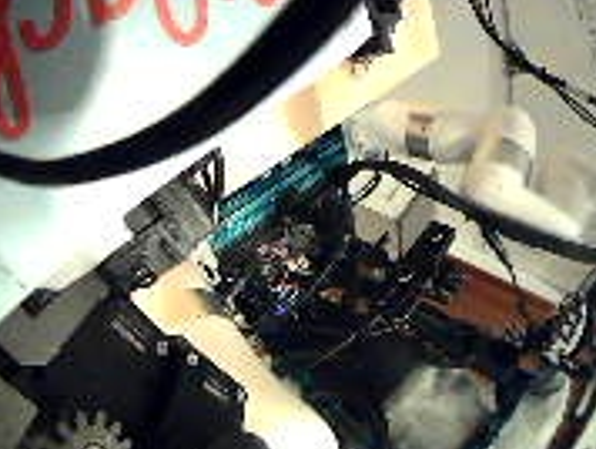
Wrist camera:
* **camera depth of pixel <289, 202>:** 445 mm
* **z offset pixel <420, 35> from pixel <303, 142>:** 115 mm
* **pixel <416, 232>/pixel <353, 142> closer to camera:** pixel <353, 142>
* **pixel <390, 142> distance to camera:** 430 mm
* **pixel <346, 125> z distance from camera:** 454 mm
